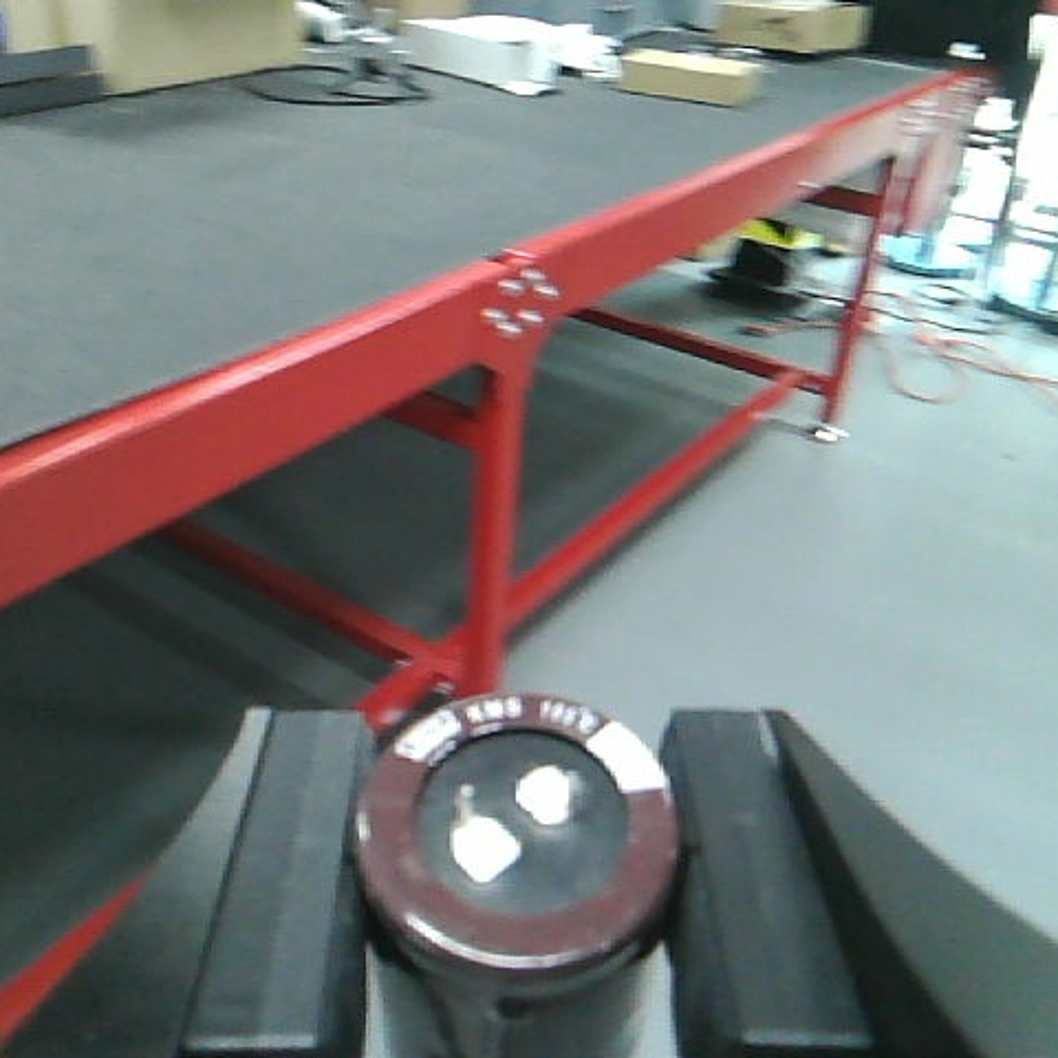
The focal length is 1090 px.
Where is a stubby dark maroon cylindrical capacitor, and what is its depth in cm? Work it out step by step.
Position in the image: (512, 821)
Opposite edges: (360, 876), (673, 876)
Size in pixels = 673 - 360 = 313 px
Actual size: about 2.7 cm
Distance = focal length * actual size / size in pixels = 1090 * 2.7 / 313 = 9.4 cm
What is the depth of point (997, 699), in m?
1.66
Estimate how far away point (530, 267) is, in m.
1.17
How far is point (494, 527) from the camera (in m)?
1.34
